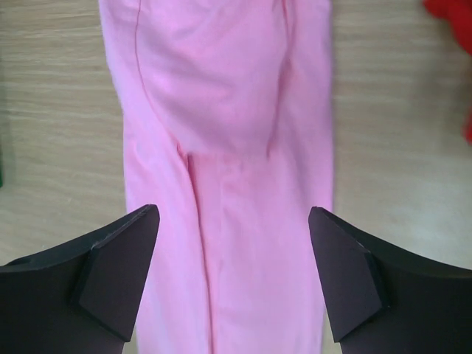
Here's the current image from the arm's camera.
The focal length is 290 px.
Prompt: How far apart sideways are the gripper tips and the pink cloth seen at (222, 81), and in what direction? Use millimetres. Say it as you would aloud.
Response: Left thirteen millimetres

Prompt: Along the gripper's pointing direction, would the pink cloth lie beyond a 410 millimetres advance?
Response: No

